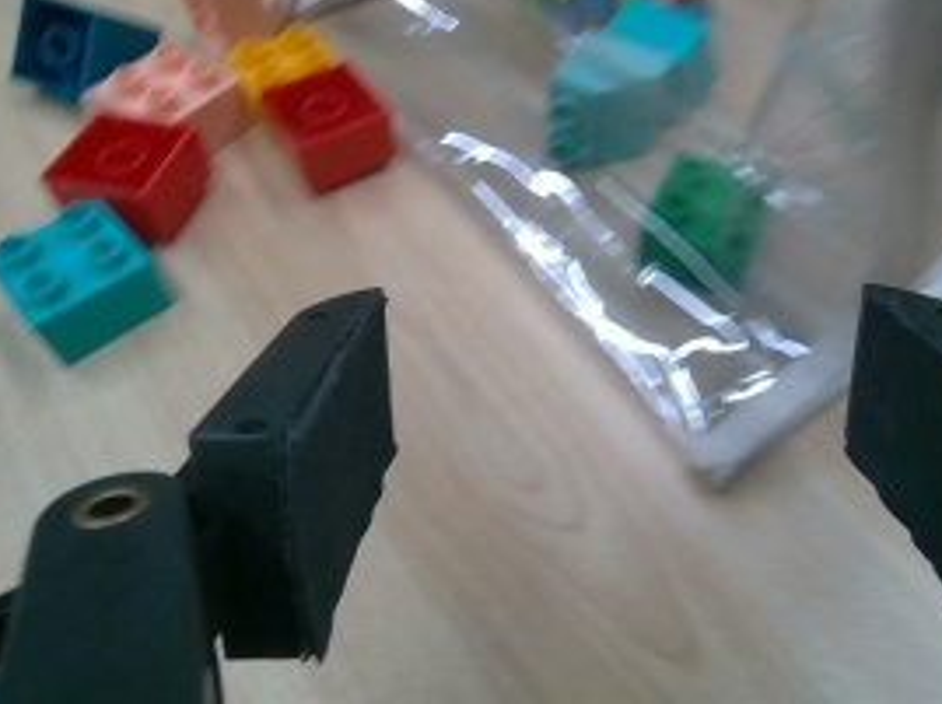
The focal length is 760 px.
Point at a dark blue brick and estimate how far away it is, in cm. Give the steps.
Position in the image: (78, 40)
Opposite edges: (62, 103), (94, 7)
Size in pixels = sqrt((94 - 62)^2 + (103 - 7)^2) = 101 px
Actual size ≈ 3.4 cm
Depth = focal length * actual size / size in pixels = 760 * 3.4 / 101 = 25.6 cm
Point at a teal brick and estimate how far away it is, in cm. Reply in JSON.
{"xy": [78, 281], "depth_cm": 19.5}
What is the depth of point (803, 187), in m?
0.255
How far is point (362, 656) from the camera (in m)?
0.159
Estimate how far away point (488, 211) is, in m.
0.241
